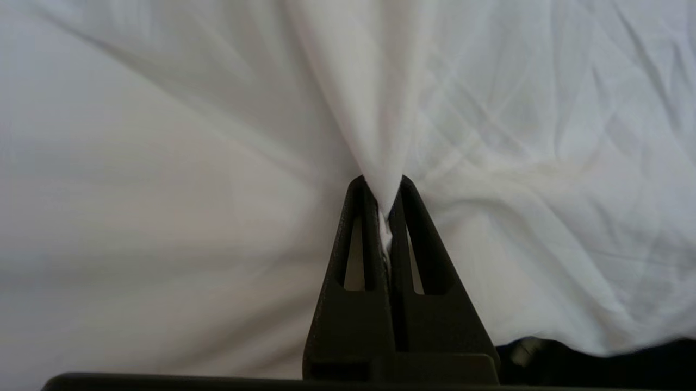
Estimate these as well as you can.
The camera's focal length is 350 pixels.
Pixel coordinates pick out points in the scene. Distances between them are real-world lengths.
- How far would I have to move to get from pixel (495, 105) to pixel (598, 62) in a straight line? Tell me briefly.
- Roughly 5.4 centimeters in a straight line.
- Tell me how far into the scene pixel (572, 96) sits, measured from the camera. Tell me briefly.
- Looks like 16.3 centimeters.
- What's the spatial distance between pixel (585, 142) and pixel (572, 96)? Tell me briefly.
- Around 2.2 centimeters.
